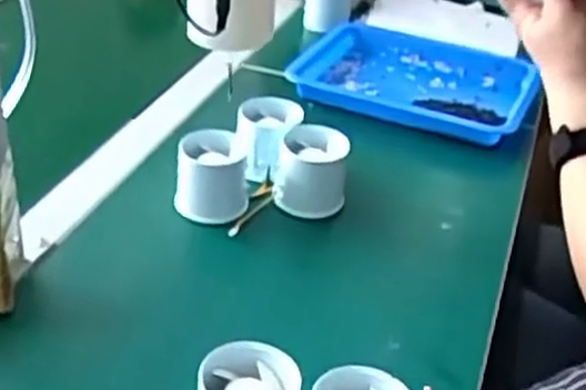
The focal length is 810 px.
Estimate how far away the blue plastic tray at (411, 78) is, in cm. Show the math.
Endpoints: (294, 60), (530, 112)
Physical size ≈ 23.6 cm
Apparent size = sqrt((530 - 294)^2 + (112 - 60)^2) = 242 px
Distance = focal length * physical size / apparent size = 810 * 23.6 / 242 = 79.0 cm
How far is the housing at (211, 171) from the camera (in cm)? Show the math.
Endpoints: (211, 128), (211, 226)
Physical size ≈ 7.4 cm
Apparent size = 226 - 128 = 98 px
Distance = focal length * physical size / apparent size = 810 * 7.4 / 98 = 61.2 cm
